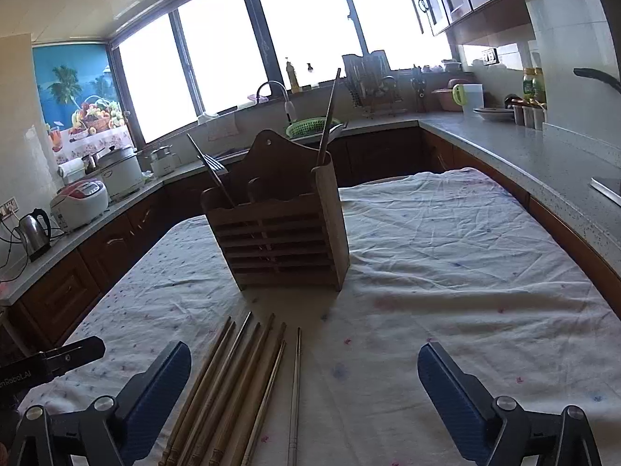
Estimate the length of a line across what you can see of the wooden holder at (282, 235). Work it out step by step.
Physical size ≈ 18.9 cm
Opposite edges: (257, 134), (286, 286)
Size in pixels = √((286 − 257)² + (286 − 134)²) = 155 px
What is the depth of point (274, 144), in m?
0.32
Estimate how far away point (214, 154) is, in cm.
183.6
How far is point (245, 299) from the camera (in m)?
0.35
